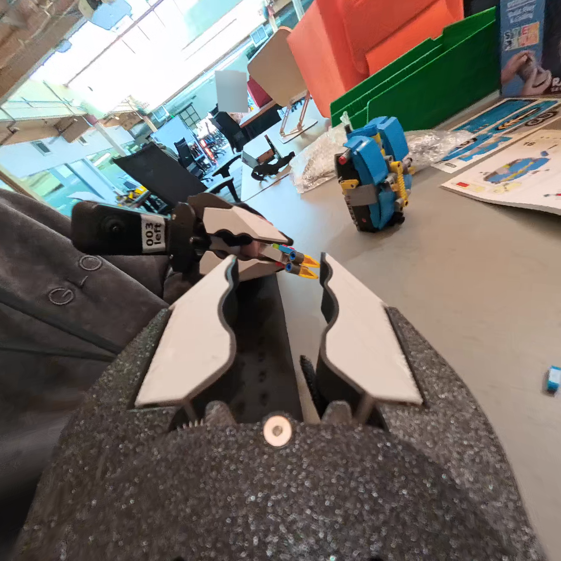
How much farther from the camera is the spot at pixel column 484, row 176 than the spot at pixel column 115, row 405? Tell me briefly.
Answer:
By about 0.222 metres.
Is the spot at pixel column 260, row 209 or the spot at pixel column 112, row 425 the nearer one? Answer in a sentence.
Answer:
That would be the spot at pixel column 112, row 425.
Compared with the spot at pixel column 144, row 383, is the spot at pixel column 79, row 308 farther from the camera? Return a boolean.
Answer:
true
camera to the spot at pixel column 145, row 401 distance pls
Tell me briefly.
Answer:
Roughly 0.061 metres.
